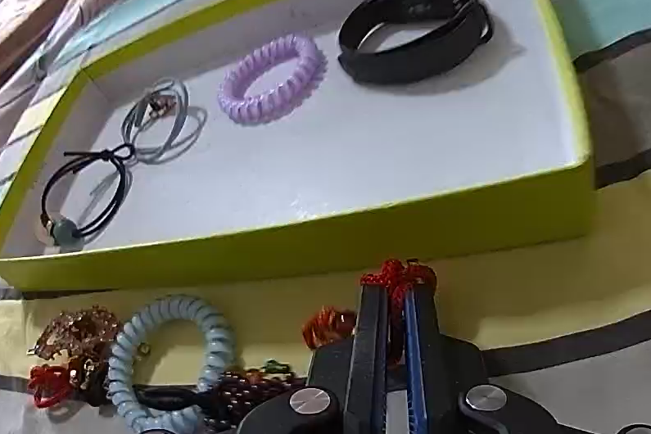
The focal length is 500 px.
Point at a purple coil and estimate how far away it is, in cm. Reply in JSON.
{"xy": [282, 99], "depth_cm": 21.8}
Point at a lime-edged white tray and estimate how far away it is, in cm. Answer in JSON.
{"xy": [473, 158], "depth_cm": 16.8}
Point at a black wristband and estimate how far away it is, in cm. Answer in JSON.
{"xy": [395, 61], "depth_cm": 19.2}
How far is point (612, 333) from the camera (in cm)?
11.9
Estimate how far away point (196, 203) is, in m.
0.203
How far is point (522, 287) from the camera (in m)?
0.136
